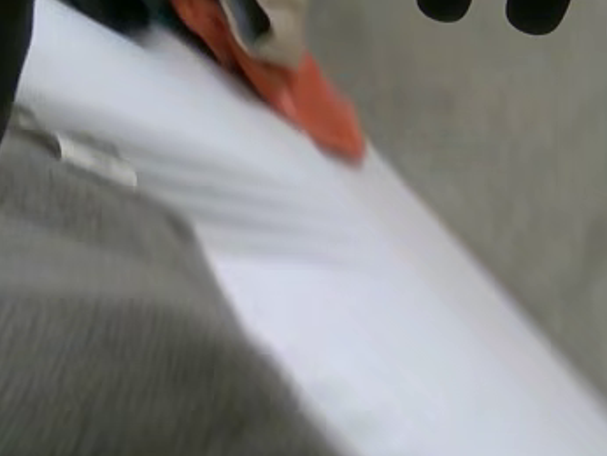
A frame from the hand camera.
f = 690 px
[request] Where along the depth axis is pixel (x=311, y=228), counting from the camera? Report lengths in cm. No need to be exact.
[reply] Depth: 50cm.
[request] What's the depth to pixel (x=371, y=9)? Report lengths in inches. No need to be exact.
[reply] About 34in from the camera.
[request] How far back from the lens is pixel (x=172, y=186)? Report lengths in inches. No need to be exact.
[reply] Estimated at 16in.
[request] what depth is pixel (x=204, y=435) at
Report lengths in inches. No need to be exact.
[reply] I'd say 9in.
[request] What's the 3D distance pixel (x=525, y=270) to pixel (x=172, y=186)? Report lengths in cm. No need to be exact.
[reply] Approximately 43cm.
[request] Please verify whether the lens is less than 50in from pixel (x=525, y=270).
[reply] Yep.
